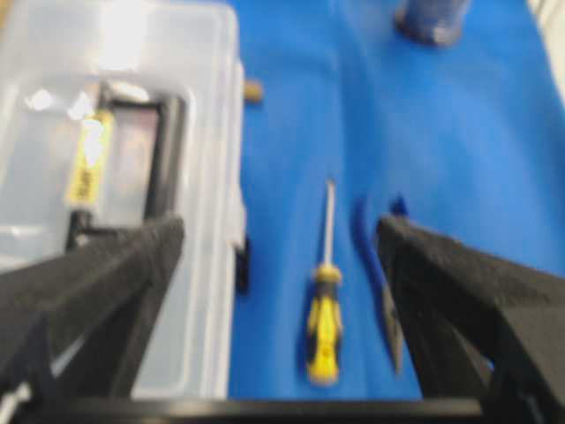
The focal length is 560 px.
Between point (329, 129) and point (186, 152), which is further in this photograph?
point (329, 129)

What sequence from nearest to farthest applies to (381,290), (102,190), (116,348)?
(116,348) < (102,190) < (381,290)

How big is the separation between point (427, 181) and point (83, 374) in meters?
0.468

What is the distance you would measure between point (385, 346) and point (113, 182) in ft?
0.828

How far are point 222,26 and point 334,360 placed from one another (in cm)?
26.9

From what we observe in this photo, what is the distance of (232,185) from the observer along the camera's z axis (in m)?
0.368

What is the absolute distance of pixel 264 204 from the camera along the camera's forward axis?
517 mm

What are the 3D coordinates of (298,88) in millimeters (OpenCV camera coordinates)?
(28, -127, 598)

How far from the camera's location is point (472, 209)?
0.533m

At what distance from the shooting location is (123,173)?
358 millimetres

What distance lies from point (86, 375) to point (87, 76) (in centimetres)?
31.7

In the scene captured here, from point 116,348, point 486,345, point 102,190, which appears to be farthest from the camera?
point 102,190

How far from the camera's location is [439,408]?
9.6 cm

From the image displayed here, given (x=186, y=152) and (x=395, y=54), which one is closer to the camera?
(x=186, y=152)

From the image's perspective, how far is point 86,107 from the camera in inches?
15.37

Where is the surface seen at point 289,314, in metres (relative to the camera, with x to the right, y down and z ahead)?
(0.014, 0.087, 0.462)

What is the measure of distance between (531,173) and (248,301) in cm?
31.7

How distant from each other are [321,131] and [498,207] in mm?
186

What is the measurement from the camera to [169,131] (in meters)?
0.365

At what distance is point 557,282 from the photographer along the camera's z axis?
0.338 feet

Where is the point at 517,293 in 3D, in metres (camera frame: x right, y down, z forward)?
(0.043, 0.015, 0.098)

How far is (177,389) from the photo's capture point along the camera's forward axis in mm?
292

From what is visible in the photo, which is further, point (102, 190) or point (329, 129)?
point (329, 129)
